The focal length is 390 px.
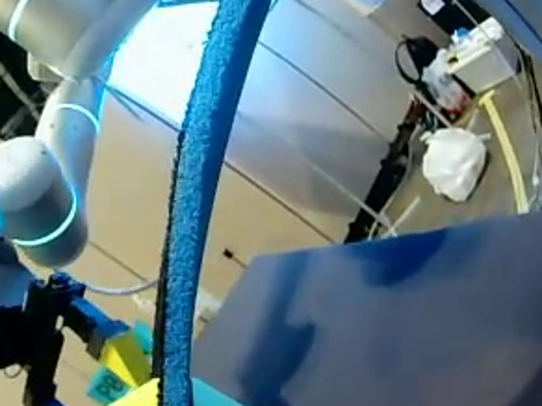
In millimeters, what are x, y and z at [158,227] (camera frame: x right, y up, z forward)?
(-620, -133, 2108)

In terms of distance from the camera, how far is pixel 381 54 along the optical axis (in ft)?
8.650

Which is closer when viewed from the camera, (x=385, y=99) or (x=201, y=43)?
(x=201, y=43)

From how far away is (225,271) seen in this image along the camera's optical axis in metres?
2.141

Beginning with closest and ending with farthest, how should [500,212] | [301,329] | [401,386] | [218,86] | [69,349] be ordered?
[218,86], [401,386], [301,329], [500,212], [69,349]

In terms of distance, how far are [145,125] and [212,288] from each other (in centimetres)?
98.2

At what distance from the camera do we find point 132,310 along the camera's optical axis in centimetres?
208.0

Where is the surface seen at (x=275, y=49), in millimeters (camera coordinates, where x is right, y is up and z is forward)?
(66, 974, 2372)

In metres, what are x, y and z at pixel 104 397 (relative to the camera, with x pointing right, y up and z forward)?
(-0.732, -0.907, 1.532)

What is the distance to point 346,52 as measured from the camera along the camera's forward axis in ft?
8.222

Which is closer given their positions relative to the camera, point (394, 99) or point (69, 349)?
point (69, 349)

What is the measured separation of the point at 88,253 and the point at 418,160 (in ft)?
6.726

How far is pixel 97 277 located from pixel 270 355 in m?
1.793

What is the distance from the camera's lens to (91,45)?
307 mm

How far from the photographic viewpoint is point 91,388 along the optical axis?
1519mm

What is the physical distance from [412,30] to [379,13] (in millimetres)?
271

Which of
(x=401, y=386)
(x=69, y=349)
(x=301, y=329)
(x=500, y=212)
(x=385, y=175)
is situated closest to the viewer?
(x=401, y=386)

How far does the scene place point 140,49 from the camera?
5.816ft

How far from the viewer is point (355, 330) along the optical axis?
1.365 ft

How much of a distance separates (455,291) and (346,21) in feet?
8.942

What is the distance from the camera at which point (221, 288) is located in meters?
2.128

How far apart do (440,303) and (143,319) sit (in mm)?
2015

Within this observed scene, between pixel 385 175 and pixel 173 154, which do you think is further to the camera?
pixel 385 175
